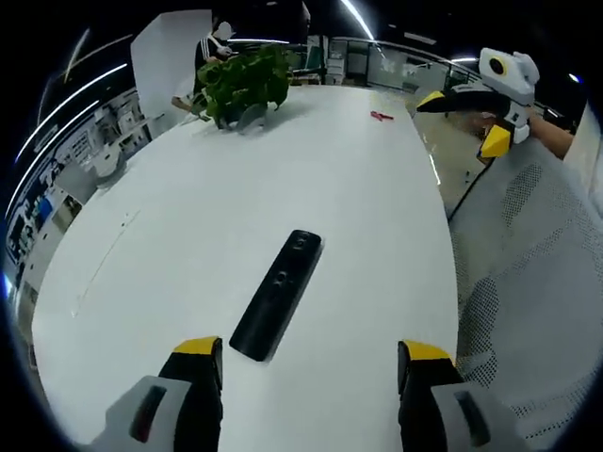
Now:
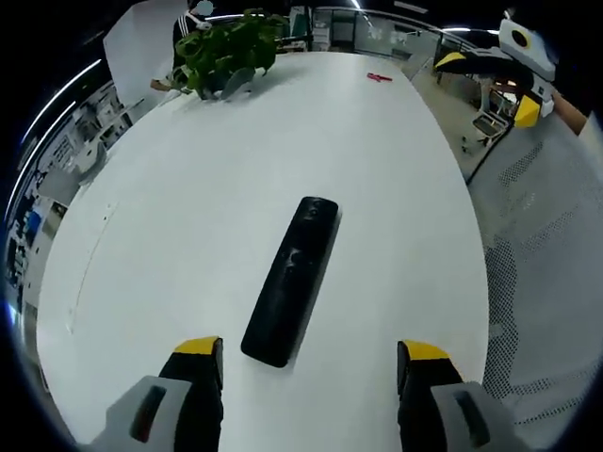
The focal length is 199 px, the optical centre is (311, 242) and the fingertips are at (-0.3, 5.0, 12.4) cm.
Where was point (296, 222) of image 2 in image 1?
[285, 250]
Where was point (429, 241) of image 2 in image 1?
[400, 268]
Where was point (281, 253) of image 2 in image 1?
[270, 273]
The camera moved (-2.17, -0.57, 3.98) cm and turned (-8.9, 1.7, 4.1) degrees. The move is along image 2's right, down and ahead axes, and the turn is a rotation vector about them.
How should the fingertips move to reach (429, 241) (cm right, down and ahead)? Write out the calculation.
Match in image 1: (400, 268)
Lens distortion: too large to triangulate
Depth by eye ≈ 17.8 cm
Right of the camera ≈ 12.0 cm
Down from the camera ≈ -0.1 cm
From the fingertips = (right, down, depth) - fingertips = (12.0, -0.1, 17.8) - (-0.3, 5.0, 12.4) = (12.3, -5.1, 5.4) cm
Would the fingertips close on that exact spot? no
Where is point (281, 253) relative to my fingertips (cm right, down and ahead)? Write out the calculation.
Match in image 1: (270, 273)
Lens distortion: small
With the camera's turn undone = (270, 273) rotated by (8.9, -1.7, -4.1) degrees = (266, 245)
Disparity in x = 266 - 281 = -15 px
Pixels from centre = 266 - 311 = -45 px
Depth = (focal length · move right - pixels from centre · move ahead) / disparity = (199 · (-2.17) - (-45) · 3.98) / (-15) = (-431.83 - (-179.1)) / (-15) = -252.73 / (-15) = 16.8 cm
Right of the camera = (x - centre x) · depth / focal length = (281 - 311) · 16.8 / 199 = -2.5 cm
Down from the camera = (y - centre y) · depth / focal length = (253 - 242) · 16.8 / 199 = 0.9 cm
From the fingertips = (right, down, depth) - fingertips = (-2.5, 0.9, 16.8) - (-0.3, 5.0, 12.4) = (-2.2, -4.1, 4.4) cm
Would the fingertips close on that exact spot? no
